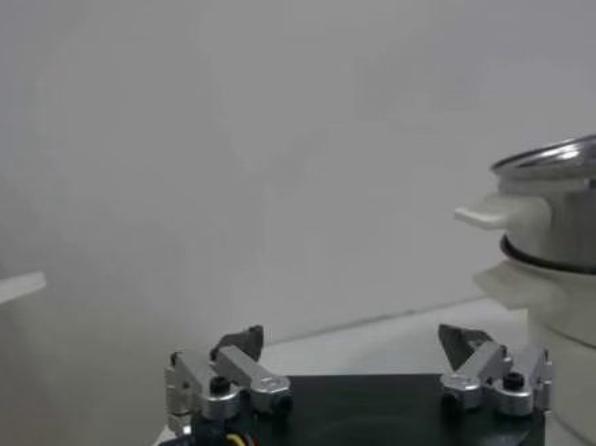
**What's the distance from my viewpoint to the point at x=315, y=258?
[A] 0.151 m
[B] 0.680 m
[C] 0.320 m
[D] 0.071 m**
[B] 0.680 m

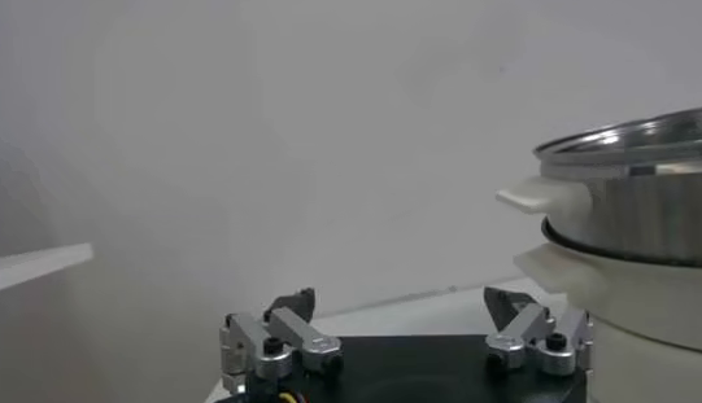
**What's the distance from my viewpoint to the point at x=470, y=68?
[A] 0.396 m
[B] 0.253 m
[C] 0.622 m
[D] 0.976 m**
[C] 0.622 m

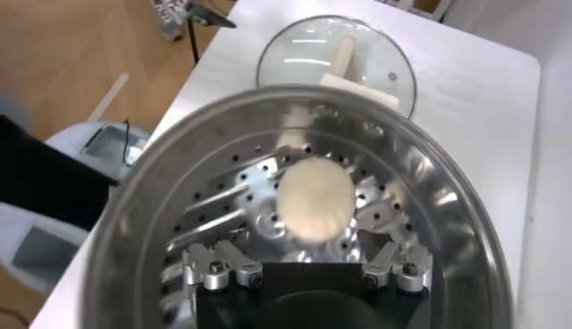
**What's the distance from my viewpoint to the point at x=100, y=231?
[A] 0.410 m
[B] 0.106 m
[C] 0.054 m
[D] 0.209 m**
[D] 0.209 m

